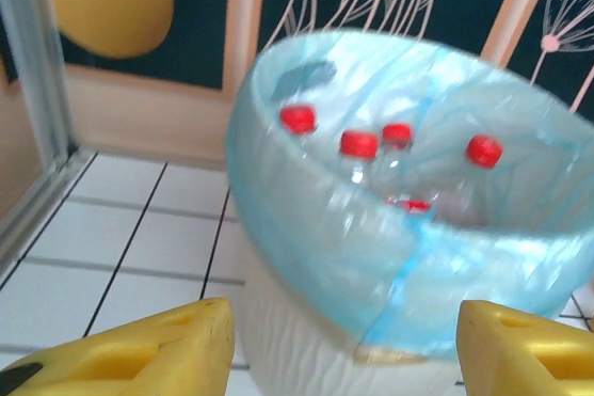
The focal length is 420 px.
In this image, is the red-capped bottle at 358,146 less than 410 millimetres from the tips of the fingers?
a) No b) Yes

b

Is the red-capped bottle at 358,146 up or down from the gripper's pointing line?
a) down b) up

a

